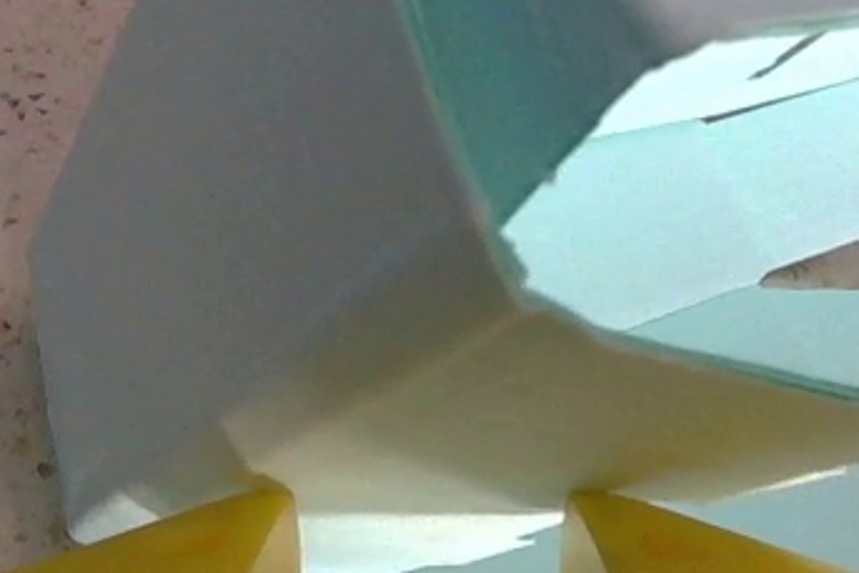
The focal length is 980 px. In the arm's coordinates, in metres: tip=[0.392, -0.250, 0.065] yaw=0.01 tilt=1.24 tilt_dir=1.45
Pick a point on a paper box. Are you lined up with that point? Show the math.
Paper box: pixel (366, 88)
Where the gripper would land if lowered straight down: (428, 544)
Offset right in the picture: about -0.023 m
Offset up in the picture: about 0.008 m
Picture right, in the arm's axes = (cos(yaw), sin(yaw)) = (cos(0.01), sin(0.01)) = (1.000, 0.010)
Picture up, in the arm's axes = (-sin(yaw), cos(yaw)) = (-0.010, 1.000)
Move = offset right * picture right + offset up * picture up = -0.023 * (1.000, 0.010) + 0.008 * (-0.010, 1.000) = (-0.023, 0.008) m
Target = tip + move = (0.392, -0.250) + (-0.023, 0.008) = (0.369, -0.242) m
Length of the move = sqrt((-0.023)^2 + 0.008^2) = 0.024 m
Lined up (within 0.02 m)? 0.024 >= 0.02, so no
